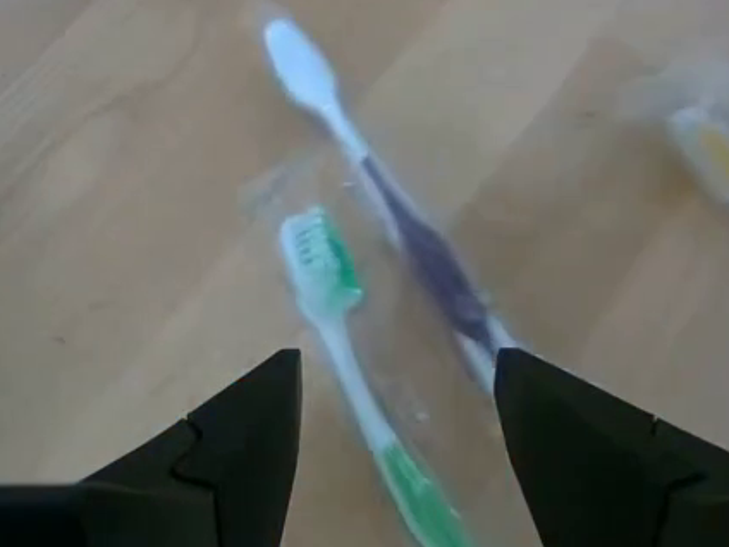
[request] Estimate the distance from the camera to the purple toothbrush near (384, 214). Measure in cm. Return JSON.
[reply] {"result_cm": 14.9}
[request] How much is the distance from the surface at (171, 97) to the purple toothbrush near (384, 214) (cm)? Return JSON.
[reply] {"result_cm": 8.0}
[request] In this photo, does the green toothbrush near (341, 355) lie less than 30 cm from the point the shot was taken from? Return JSON.
[reply] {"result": true}
[request] Checking: how far is the surface at (415, 226) from my camera right now (cm)? Return JSON.
[reply] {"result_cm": 14.9}
[request] closer one? the surface at (164, 417) / the surface at (171, 97)
Return JSON.
[reply] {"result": "surface at (164, 417)"}
[request] What's the camera's distance to the surface at (248, 233) (cm)? Return JSON.
[reply] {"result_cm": 16.0}
